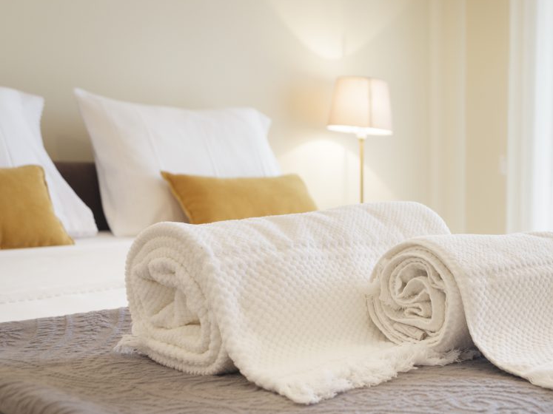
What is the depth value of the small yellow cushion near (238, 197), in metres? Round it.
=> 3.07 metres
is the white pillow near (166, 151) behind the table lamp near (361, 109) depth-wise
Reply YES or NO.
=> NO
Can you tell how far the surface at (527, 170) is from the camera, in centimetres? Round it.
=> 430 centimetres
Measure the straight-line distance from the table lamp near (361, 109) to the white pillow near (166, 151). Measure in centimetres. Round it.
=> 102 centimetres
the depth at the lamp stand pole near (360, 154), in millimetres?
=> 4198 millimetres
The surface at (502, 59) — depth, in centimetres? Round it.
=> 441 centimetres
